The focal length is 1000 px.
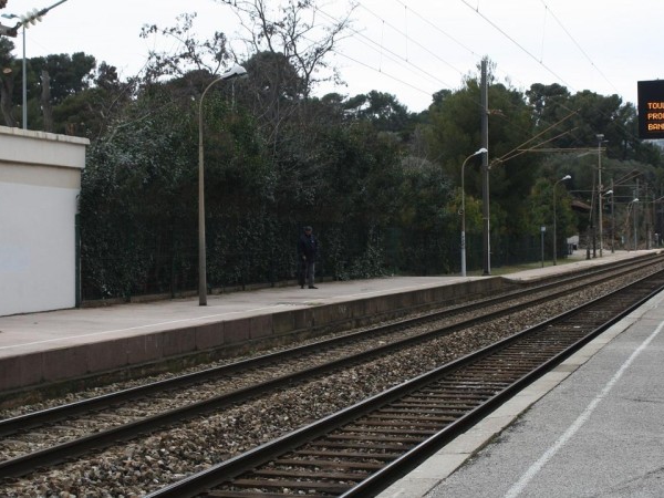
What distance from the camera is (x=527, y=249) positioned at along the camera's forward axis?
219ft

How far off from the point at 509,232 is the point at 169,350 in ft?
154

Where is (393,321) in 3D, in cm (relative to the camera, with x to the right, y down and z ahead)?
(159, 188, 2579)

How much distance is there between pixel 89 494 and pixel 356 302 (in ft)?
56.7

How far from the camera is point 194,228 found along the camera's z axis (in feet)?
89.1

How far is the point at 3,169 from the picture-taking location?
2053 cm

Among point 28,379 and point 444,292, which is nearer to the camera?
point 28,379

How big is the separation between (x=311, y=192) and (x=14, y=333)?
17328mm

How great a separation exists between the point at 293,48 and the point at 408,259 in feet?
35.4

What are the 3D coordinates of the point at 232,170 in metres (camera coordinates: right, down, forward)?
(-2.71, -2.14, 27.35)

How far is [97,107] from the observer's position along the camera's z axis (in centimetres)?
4567

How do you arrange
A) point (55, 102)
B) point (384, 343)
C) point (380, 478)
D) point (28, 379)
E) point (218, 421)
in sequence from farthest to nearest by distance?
1. point (55, 102)
2. point (384, 343)
3. point (28, 379)
4. point (218, 421)
5. point (380, 478)

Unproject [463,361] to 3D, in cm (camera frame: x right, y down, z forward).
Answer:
(206, 176, 1559)

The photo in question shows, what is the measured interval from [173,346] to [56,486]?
882 cm

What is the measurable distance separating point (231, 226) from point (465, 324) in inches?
350

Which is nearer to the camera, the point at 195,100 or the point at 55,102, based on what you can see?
the point at 195,100

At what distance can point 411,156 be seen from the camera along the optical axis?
63576 millimetres

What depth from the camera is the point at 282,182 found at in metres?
32.5

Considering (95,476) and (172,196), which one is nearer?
(95,476)

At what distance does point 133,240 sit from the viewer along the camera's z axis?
2443cm

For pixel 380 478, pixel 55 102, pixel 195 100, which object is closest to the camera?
pixel 380 478

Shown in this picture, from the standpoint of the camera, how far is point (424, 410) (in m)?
11.7

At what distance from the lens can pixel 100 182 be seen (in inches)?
927
